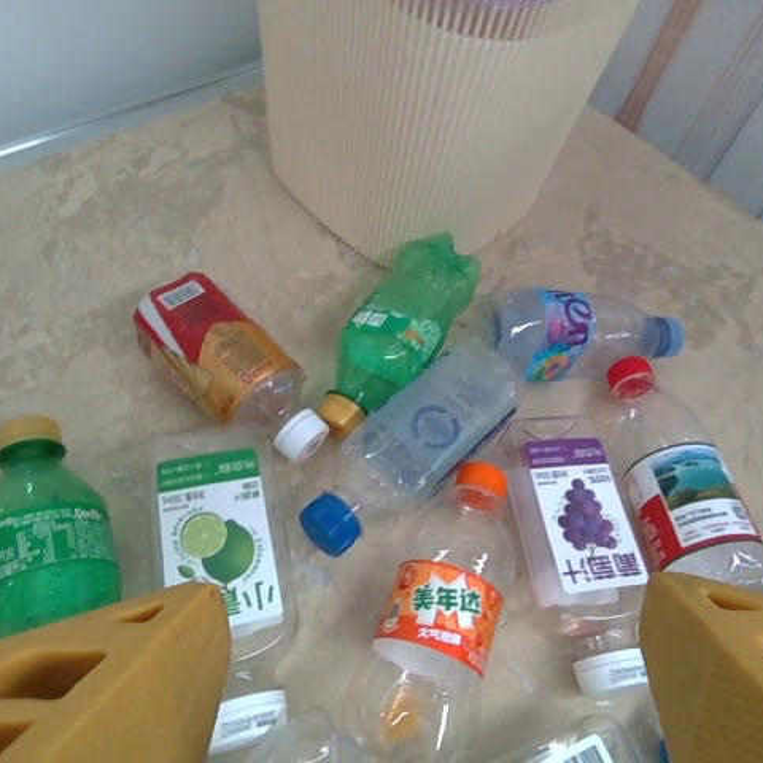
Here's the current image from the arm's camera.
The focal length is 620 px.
Q: Someone who gets it wrong says the green bottle at 40,557 is on which side of the gripper in the camera view, right or left?
A: right
Q: Which direction, left or right, do you sweep the green bottle at 40,557 to get it closer to the gripper, as the camera sees it?
A: right
